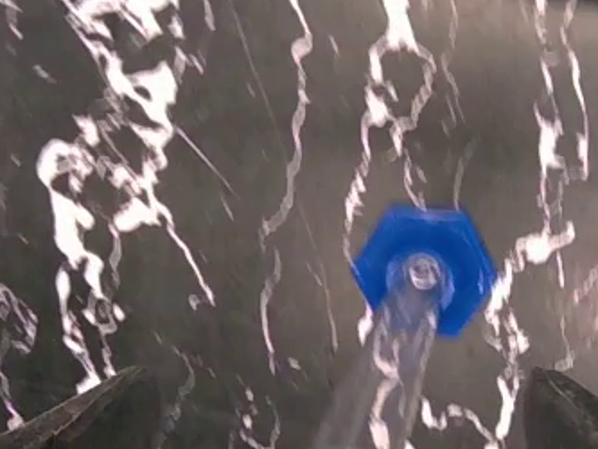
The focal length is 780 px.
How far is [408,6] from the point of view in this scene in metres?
0.289

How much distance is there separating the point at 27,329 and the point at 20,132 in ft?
0.287

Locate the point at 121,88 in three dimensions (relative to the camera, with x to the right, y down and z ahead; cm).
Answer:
(-6.9, -5.3, 32.2)

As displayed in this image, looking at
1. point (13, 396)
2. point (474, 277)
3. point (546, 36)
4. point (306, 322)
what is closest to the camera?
point (546, 36)

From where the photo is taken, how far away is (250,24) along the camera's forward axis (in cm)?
30.4

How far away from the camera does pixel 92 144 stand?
330mm

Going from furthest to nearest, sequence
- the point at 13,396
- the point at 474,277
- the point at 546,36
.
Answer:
the point at 13,396, the point at 474,277, the point at 546,36

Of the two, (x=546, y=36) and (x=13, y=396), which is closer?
(x=546, y=36)

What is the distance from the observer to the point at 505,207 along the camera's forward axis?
29.4cm

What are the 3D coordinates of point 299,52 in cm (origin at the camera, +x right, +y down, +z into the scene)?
(0.1, -6.4, 30.2)

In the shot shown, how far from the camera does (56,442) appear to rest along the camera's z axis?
0.341 ft

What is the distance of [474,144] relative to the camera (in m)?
0.292

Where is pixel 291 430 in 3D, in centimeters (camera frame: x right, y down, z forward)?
(-0.3, 9.0, 33.7)

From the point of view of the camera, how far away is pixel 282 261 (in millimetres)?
321

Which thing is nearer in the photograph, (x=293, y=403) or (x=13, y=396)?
(x=293, y=403)

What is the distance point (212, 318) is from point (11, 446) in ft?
0.756

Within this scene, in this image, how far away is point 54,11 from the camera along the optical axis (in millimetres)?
322

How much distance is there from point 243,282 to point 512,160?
0.394ft

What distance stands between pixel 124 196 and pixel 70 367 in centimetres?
8.5

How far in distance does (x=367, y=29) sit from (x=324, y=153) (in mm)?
49

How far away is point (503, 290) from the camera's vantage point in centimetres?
30.1

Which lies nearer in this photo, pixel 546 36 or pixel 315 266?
pixel 546 36
